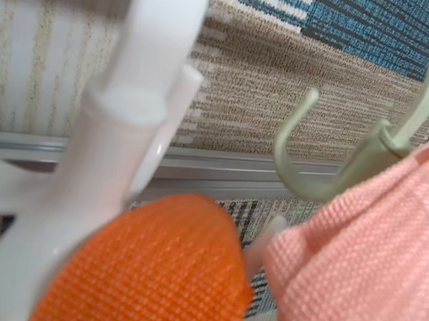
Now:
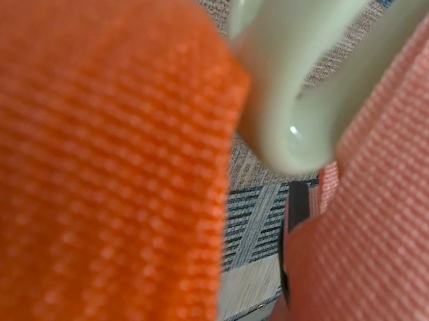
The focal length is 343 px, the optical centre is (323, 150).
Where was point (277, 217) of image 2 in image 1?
hidden
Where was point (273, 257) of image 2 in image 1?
hidden
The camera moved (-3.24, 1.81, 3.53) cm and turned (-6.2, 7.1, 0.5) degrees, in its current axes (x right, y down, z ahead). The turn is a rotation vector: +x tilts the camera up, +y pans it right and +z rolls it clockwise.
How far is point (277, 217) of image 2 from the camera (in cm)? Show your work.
Same point in image 1: hidden, so can't triangulate
Estimated depth: about 52.1 cm
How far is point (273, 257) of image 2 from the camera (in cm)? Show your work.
Same point in image 1: hidden, so can't triangulate
Estimated depth: about 57.3 cm
